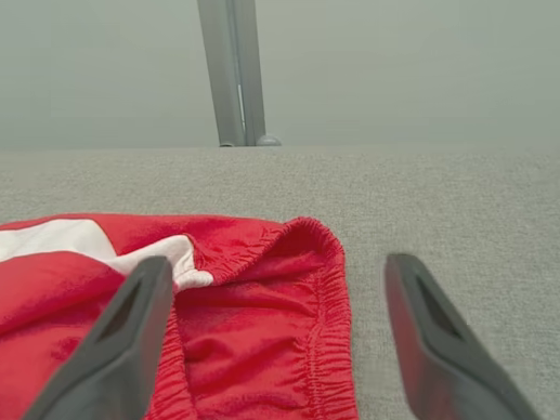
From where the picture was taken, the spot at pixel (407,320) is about 9.0 cm away.
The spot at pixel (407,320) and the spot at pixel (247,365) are 14.5 cm apart.
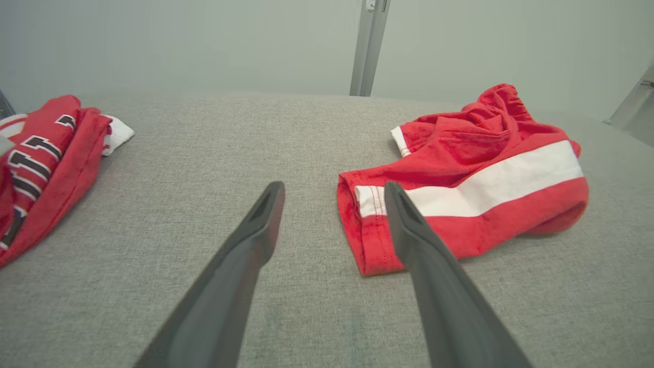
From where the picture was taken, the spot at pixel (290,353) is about 13.4 cm away.
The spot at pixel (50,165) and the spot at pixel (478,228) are 32.5 cm apart.
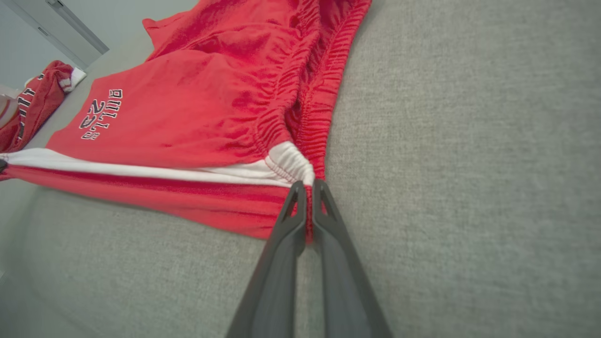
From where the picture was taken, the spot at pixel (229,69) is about 16.2 cm away.
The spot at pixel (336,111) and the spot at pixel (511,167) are 8.1 cm apart.
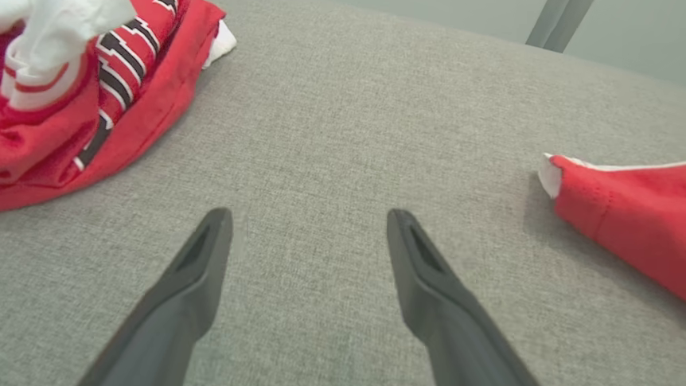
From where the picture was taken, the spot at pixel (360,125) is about 22.4 cm away.
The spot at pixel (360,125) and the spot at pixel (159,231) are 12.3 cm apart.
